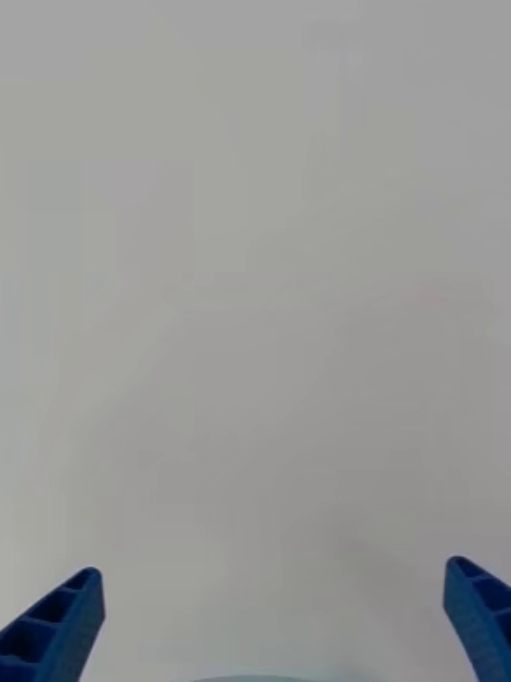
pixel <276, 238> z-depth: 195 mm.
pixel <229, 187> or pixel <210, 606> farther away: Pixel <210, 606>.
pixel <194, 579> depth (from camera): 271 mm.
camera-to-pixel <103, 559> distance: 315 mm.
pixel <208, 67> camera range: 195 mm.
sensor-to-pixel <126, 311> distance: 247 mm.
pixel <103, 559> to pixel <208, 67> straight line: 221 mm.
